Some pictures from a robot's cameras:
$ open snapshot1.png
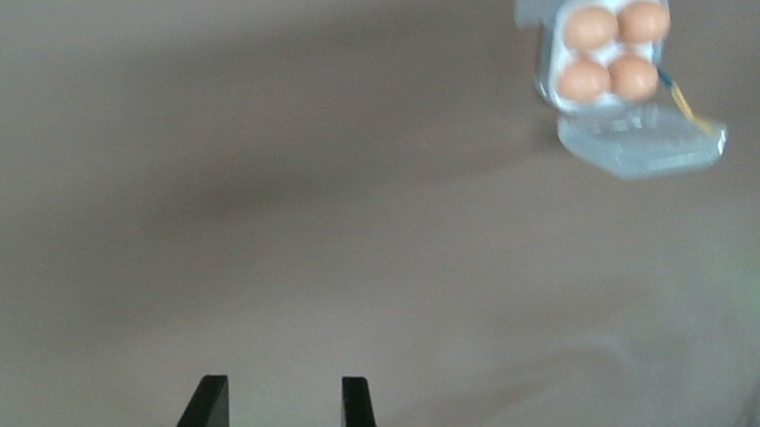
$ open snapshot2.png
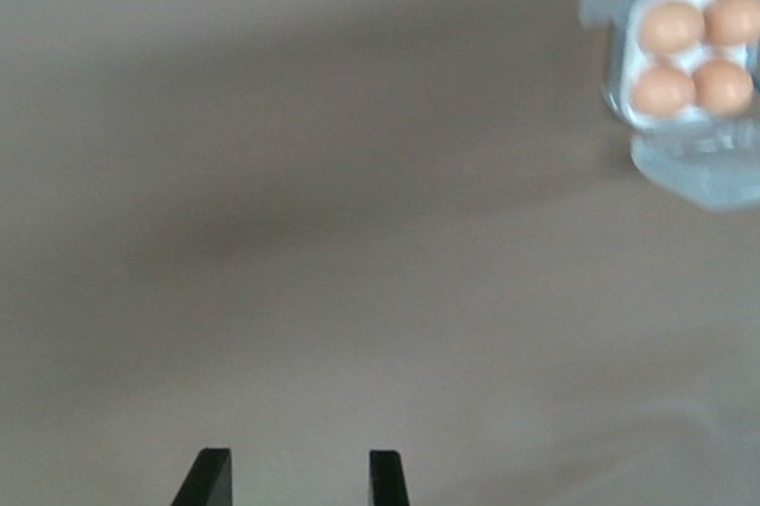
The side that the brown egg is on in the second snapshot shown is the right.
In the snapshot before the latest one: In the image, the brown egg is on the right.
